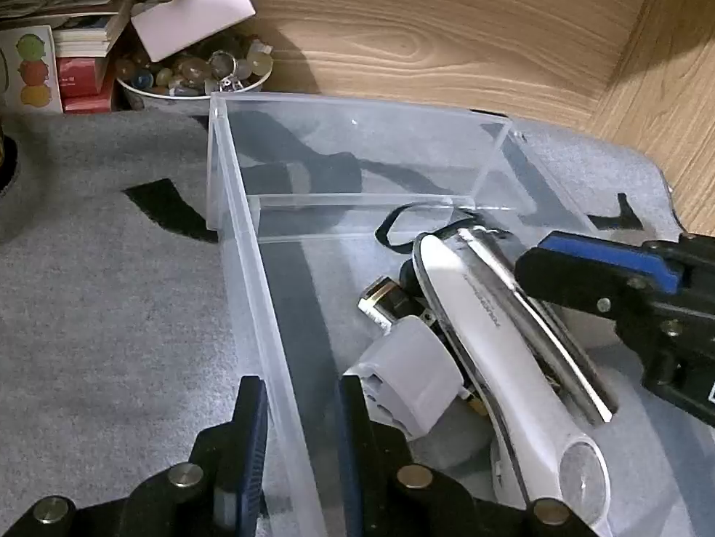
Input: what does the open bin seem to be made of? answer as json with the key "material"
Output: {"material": "clear plastic"}
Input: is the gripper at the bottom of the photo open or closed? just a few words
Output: it's open
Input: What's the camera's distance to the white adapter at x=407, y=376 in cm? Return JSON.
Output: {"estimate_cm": 14.9}
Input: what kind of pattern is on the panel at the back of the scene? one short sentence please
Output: it has a light brown wood grain pattern.
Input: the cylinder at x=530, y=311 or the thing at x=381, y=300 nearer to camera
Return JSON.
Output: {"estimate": "cylinder"}
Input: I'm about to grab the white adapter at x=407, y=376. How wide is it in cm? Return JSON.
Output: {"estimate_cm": 3.4}
